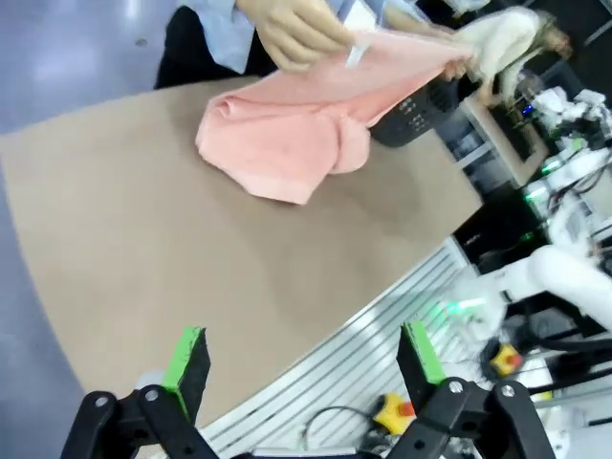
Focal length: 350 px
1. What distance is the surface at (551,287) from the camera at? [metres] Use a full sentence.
The image puts the surface at (551,287) at a depth of 0.742 m.
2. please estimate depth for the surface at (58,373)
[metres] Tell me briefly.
The depth of the surface at (58,373) is 0.881 m.
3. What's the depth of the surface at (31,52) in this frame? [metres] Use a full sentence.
Along the camera's viewing axis, the surface at (31,52) is 1.356 m out.
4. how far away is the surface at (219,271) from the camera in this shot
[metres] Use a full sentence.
The surface at (219,271) appears at a camera distance of 0.562 m.
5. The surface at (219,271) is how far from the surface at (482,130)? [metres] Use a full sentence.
Measured in 3D, the distance from the surface at (482,130) to the surface at (219,271) is 1.790 m.
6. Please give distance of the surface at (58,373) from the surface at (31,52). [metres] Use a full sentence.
The surface at (58,373) and the surface at (31,52) sit about 1.784 m from each other.
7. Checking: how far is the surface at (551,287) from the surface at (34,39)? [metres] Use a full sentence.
The direct distance between the surface at (551,287) and the surface at (34,39) works out to 2.722 m.
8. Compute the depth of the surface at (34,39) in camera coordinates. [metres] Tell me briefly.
The surface at (34,39) sits 1.390 m from the camera.
